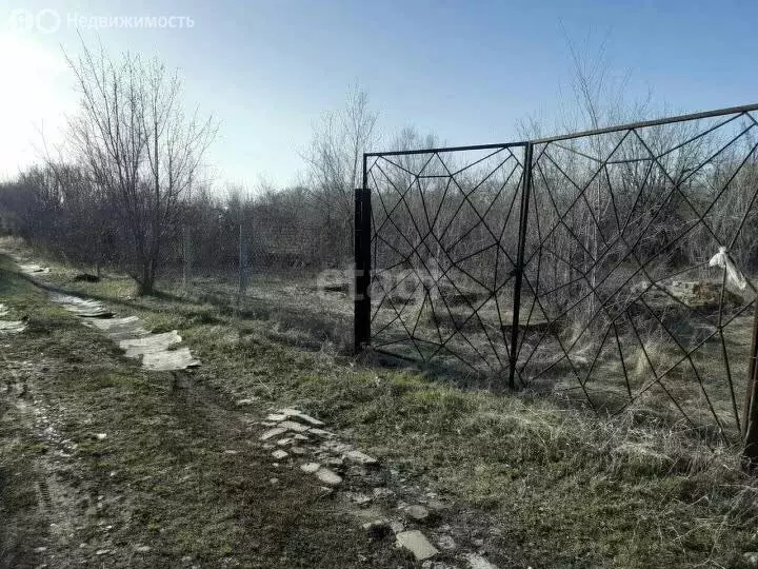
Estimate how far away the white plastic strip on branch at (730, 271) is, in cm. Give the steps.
Opposite edges: (712, 255), (747, 284)
Actual size ≈ 31.5 cm
Apparent size = √((747 - 712)² + (284 - 255)²) = 45 px
Focal length ≈ 500 px
Distance = focal length · actual size / apparent size = 500 · 31.5 / 45 = 350.0 cm
